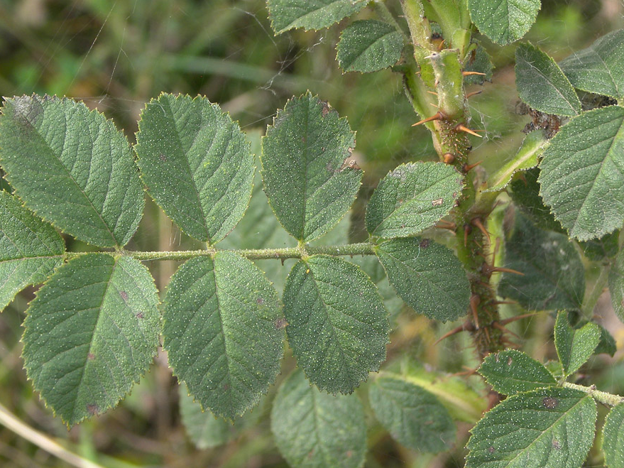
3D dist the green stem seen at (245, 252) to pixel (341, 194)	0.6 inches
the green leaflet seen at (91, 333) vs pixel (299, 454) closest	The green leaflet seen at (91, 333)
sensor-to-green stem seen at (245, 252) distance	5.1 inches
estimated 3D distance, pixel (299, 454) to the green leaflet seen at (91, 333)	2.3 inches
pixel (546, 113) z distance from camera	5.2 inches
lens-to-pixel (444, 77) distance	4.9 inches
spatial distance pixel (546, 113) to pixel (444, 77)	0.7 inches
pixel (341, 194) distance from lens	5.1 inches
